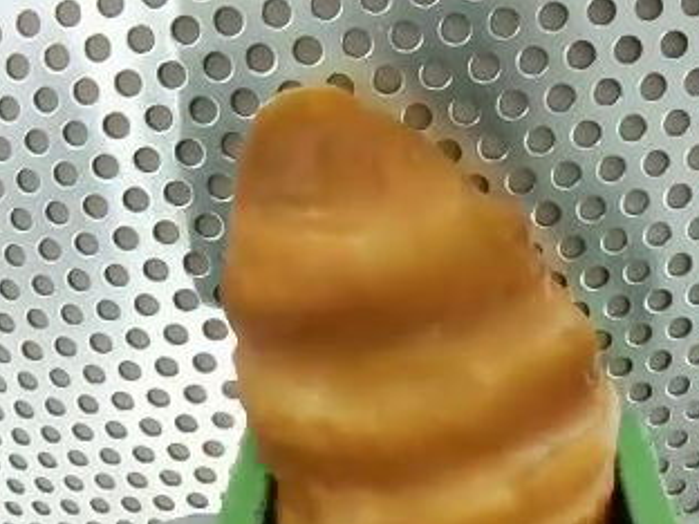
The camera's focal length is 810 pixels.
Which is nearer in depth, the spot at pixel 357,316 or the spot at pixel 77,142?
the spot at pixel 357,316
Does the spot at pixel 12,43 appear closer to the camera than the spot at pixel 390,496 in this picture? (yes/no)
no
does the camera sit more than 0.07 m from the spot at pixel 476,274
(yes/no)
yes
Measure the spot at pixel 12,43 to the spot at pixel 460,516, straight line. Report lengths in m.
0.109 m
does the spot at pixel 460,516 sit further than 0.2 m away from the lens
(yes/no)
no
what depth is the spot at pixel 305,328 at
Report lengths in m.
0.110 m
need distance the spot at pixel 305,328 to the spot at pixel 77,142
Report lengths in m.
0.062 m
